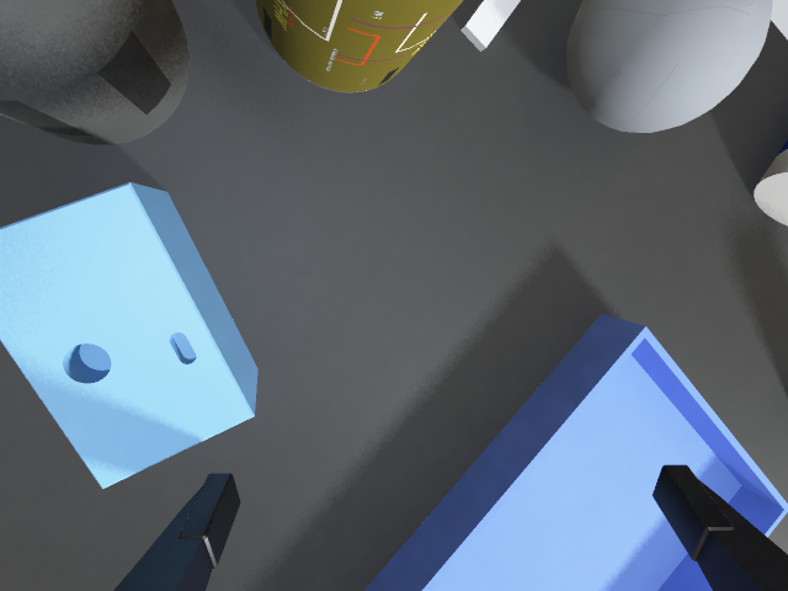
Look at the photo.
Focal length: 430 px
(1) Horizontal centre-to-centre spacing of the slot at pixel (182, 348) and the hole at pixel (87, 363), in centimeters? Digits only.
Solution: 2.1
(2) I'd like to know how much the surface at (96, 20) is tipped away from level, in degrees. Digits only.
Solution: 90
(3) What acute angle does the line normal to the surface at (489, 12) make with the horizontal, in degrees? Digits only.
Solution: 90
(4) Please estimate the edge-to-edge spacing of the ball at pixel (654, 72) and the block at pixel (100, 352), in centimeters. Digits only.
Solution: 13.6
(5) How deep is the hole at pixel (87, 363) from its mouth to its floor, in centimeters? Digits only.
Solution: 0.9
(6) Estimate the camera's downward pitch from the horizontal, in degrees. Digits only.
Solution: 71
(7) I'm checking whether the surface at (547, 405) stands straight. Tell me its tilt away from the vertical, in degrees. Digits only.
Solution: 0
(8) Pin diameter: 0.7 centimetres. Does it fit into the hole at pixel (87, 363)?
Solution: Yes.
